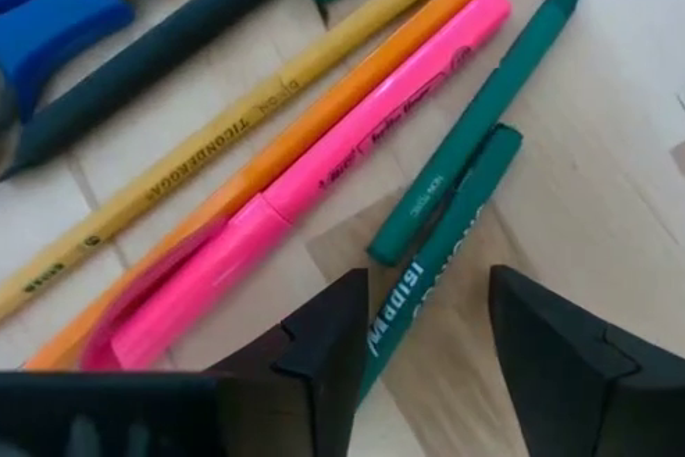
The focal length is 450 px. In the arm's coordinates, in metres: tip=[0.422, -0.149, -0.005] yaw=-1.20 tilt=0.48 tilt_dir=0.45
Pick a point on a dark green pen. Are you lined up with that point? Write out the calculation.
Dark green pen: at (432, 266)
Where the gripper would land: (432, 289)
Offset right in the image ≈ 0.000 m
Offset up in the image ≈ 0.005 m
Image right, in the arm's axes = (cos(yaw), sin(yaw)) = (cos(-1.20), sin(-1.20)) = (0.362, -0.932)
Image up, in the arm's axes = (-sin(yaw), cos(yaw)) = (0.932, 0.362)
Move = offset right × image right + offset up × image up = 0.000 × (0.362, -0.932) + 0.005 × (0.932, 0.362) = (0.005, 0.002) m
Target = tip + move = (0.422, -0.149) + (0.005, 0.002) = (0.427, -0.147) m
Length of the move = √(0.005² + 0.002²) = 0.005 m
Lined up (within 0.02 m)? 0.005 < 0.02, so yes
